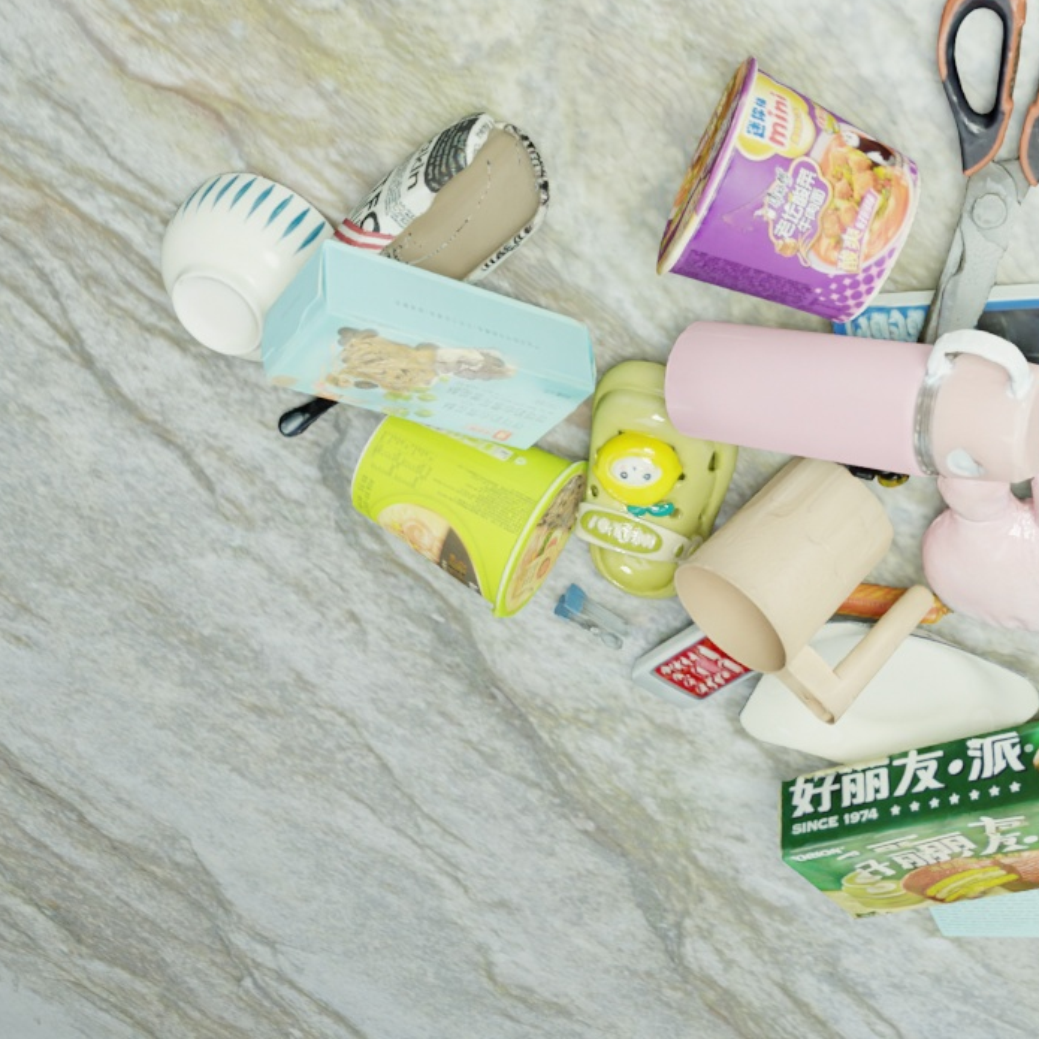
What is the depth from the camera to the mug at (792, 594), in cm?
79.0
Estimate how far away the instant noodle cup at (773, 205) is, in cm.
65.8
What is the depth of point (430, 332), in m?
0.744
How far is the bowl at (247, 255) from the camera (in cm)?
82.6
